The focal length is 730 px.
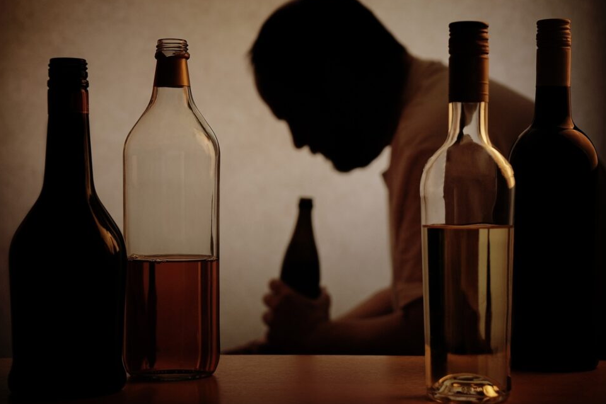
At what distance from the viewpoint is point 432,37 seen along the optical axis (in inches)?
86.3

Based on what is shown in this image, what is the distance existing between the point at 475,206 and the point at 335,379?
18 centimetres

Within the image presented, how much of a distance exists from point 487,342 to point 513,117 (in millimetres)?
1182

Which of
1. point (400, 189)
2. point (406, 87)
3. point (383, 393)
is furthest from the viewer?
point (406, 87)

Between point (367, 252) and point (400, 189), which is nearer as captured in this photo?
point (400, 189)

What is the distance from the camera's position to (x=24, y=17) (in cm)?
225

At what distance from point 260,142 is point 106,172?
479 mm

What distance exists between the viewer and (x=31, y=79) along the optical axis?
2.26m

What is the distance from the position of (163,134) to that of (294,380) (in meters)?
0.22

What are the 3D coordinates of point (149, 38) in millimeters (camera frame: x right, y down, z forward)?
(-470, -501, 2233)

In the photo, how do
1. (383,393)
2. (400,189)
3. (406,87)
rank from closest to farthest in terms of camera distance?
(383,393)
(400,189)
(406,87)

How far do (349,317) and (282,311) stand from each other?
202 millimetres

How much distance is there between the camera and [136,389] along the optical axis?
0.54m

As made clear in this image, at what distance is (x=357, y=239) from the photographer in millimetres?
2195

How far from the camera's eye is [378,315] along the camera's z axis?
2.12m

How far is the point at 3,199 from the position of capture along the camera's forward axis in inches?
88.9

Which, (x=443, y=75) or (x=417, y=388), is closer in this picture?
(x=417, y=388)

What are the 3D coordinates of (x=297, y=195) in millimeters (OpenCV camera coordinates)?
(-17, -19, 2215)

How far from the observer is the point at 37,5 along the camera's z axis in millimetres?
2250

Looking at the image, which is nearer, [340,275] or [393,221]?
[393,221]

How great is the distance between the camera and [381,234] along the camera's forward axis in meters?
2.19

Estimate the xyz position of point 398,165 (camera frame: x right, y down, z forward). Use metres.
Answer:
(0.22, -0.09, 1.71)

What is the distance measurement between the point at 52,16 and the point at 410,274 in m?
1.41
